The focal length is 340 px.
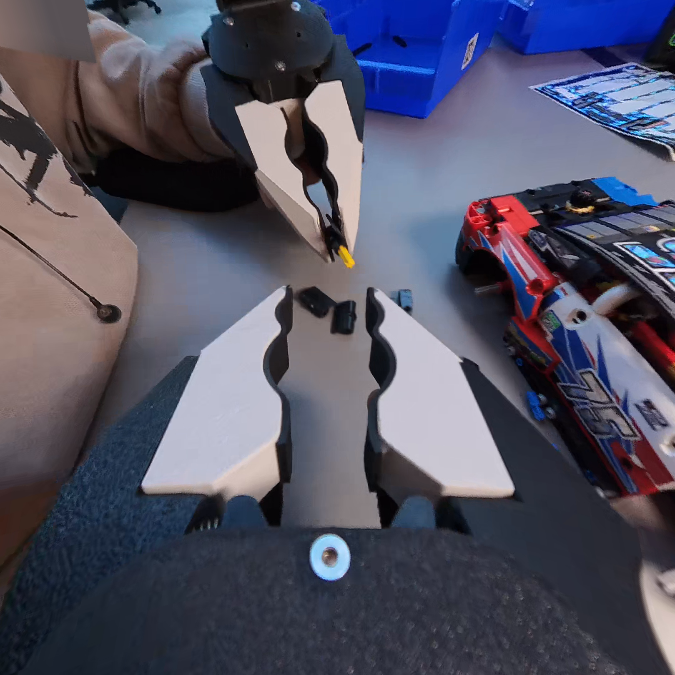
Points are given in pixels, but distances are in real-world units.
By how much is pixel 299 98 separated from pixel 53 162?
177mm

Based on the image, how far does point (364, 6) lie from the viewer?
0.486 meters

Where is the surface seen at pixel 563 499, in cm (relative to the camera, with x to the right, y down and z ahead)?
(4.1, 2.9, 6.3)

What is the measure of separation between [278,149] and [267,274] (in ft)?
0.314

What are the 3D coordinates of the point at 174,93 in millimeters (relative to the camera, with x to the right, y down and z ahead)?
(-138, -208, 272)

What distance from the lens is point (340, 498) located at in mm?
171

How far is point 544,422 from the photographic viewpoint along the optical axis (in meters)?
0.187

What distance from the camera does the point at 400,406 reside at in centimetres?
8.0

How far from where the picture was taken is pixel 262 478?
0.071 m

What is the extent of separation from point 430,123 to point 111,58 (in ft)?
1.046

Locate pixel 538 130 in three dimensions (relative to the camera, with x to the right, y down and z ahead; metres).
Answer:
(0.214, -0.223, 0.351)

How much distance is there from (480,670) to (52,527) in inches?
2.65

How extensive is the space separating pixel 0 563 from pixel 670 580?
282 millimetres

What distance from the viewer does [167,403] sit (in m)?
0.080

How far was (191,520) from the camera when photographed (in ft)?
0.193

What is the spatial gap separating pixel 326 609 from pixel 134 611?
25mm

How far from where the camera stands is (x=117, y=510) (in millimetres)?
60

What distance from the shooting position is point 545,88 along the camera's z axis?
404 mm
